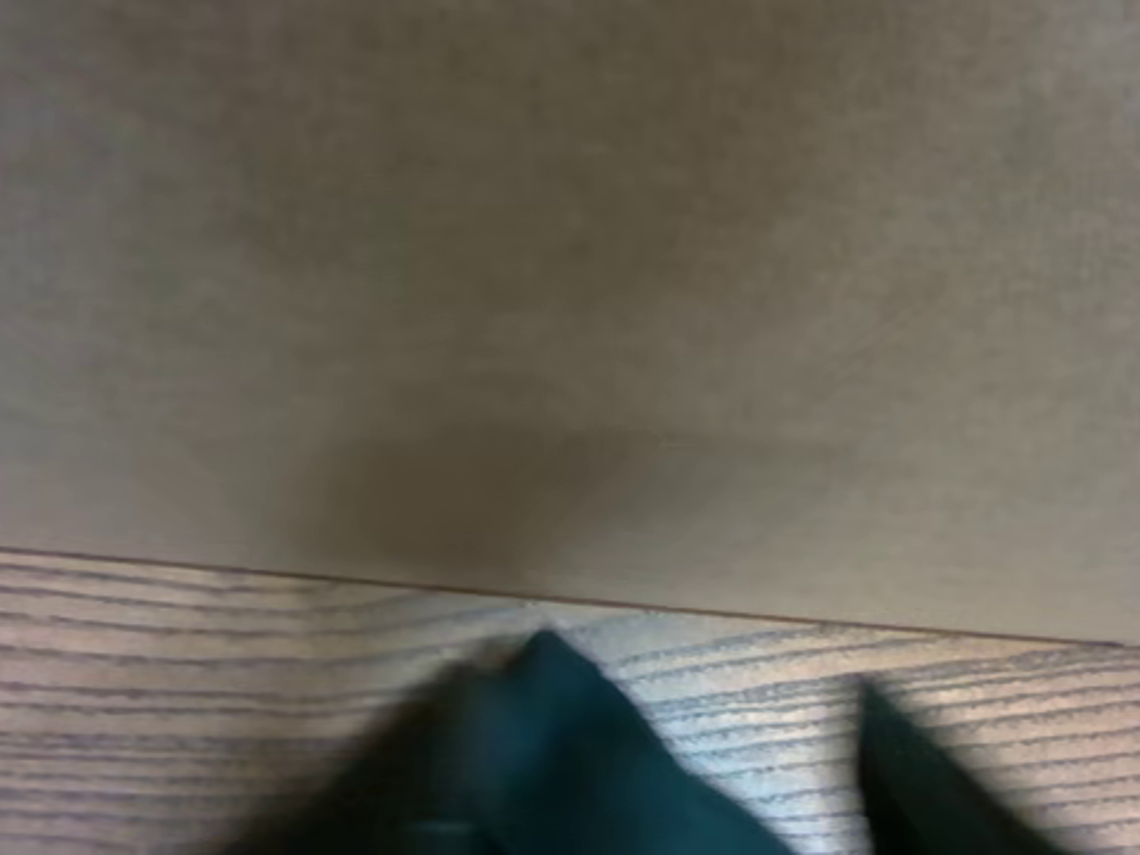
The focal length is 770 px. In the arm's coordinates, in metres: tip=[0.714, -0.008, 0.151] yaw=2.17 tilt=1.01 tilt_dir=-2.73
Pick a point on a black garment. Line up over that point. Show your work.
Black garment: at (521, 768)
Where the gripper would land: (537, 786)
Offset right in the image ≈ -0.004 m
Offset up in the image ≈ 0.005 m
Image right, in the arm's axes = (cos(yaw), sin(yaw)) = (cos(2.17), sin(2.17)) = (-0.564, 0.826)
Image up, in the arm's axes = (-sin(yaw), cos(yaw)) = (-0.826, -0.564)
Move = offset right * image right + offset up * image up = -0.004 * (-0.564, 0.826) + 0.005 * (-0.826, -0.564) = (-0.002, -0.006) m
New position = tip + move = (0.714, -0.008) + (-0.002, -0.006) = (0.712, -0.014) m
Distance to move = sqrt((-0.002)^2 + (-0.006)^2) = 0.006 m
Lined up before the move (within 0.02 m)? 0.006 < 0.02, so yes
